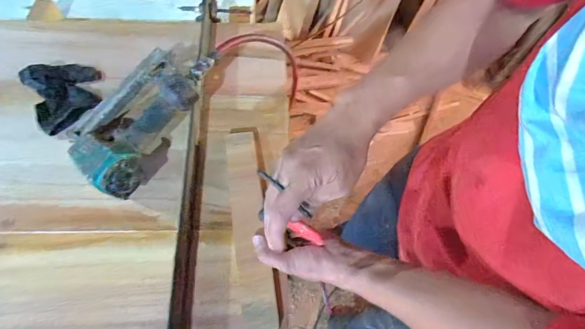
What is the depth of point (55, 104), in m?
0.55
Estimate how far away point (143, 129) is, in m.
0.48
